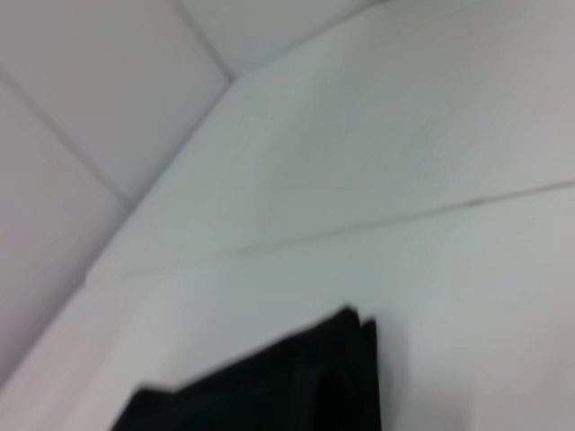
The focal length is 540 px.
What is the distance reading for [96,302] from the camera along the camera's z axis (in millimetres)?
819

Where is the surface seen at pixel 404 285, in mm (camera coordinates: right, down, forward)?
(89, 54, 432)

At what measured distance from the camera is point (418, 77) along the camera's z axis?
0.69 meters

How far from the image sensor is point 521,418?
11.76 inches

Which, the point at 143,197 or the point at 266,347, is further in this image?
the point at 143,197

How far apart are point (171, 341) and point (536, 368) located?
1.297ft

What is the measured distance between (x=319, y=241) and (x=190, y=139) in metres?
0.67

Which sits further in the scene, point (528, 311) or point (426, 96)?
point (426, 96)

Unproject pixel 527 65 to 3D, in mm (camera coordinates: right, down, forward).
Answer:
(239, -155, 560)

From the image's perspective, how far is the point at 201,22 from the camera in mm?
1173

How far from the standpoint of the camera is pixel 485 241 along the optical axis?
41.3 centimetres

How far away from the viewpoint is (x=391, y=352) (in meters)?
0.39

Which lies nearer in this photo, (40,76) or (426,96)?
(426,96)

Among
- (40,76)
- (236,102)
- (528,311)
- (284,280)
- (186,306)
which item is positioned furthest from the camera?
(236,102)

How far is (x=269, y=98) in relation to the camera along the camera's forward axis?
1022 mm

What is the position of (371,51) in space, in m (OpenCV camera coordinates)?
(0.126, -0.264, 0.871)

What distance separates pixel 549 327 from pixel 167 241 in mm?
597

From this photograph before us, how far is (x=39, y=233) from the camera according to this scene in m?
0.93

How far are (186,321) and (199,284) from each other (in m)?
0.06

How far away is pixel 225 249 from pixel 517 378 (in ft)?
1.39

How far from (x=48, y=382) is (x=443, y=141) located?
1.915 ft

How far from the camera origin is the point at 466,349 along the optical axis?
352mm

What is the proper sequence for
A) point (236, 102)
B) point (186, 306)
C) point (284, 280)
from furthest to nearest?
point (236, 102)
point (186, 306)
point (284, 280)
